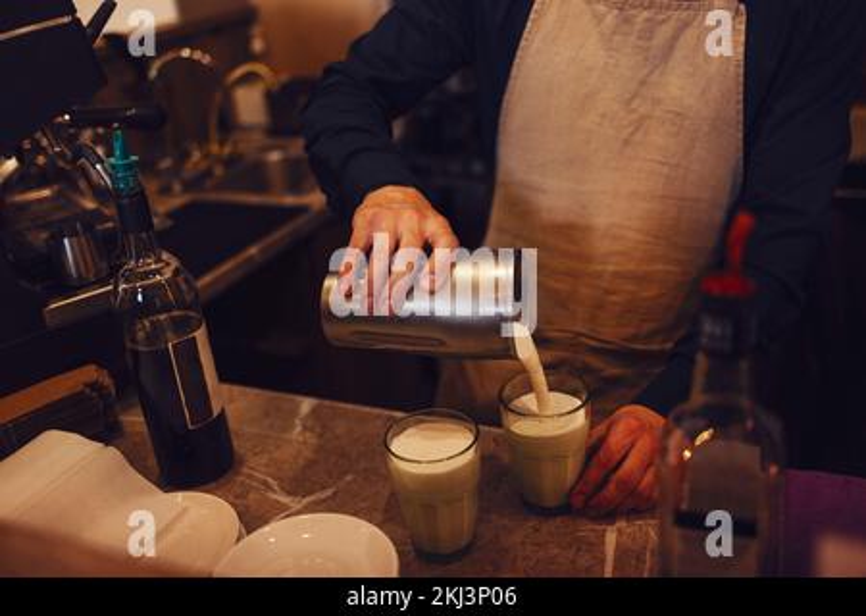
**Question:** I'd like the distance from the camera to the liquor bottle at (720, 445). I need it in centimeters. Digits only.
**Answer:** 99.0

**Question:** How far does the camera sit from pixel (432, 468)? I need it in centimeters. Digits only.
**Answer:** 105.7

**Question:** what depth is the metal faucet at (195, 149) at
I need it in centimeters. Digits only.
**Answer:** 252.3

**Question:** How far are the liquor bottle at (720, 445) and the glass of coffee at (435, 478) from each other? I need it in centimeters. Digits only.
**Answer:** 22.4

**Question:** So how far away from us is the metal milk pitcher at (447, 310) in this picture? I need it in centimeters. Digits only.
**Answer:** 111.5

